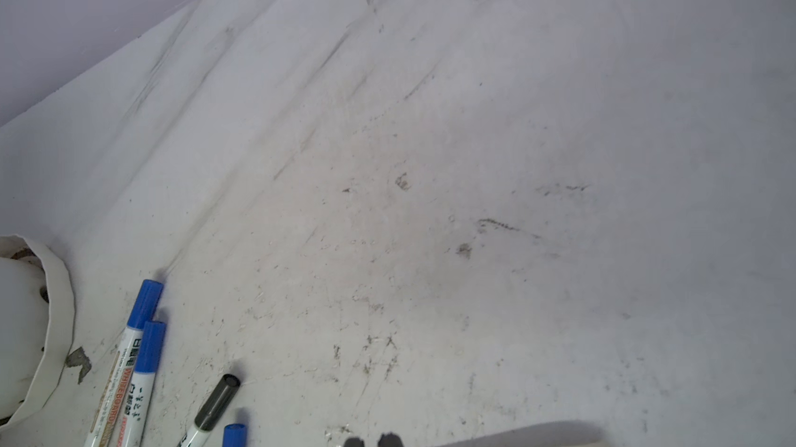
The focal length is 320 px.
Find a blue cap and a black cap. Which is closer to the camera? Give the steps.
Blue cap: pixel (149, 292), depth ≈ 23.9 cm
Black cap: pixel (218, 400), depth ≈ 20.5 cm
Comparison: 20.5 < 23.9
Answer: black cap
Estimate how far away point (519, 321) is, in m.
0.166
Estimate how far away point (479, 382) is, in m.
0.168
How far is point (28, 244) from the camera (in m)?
0.277
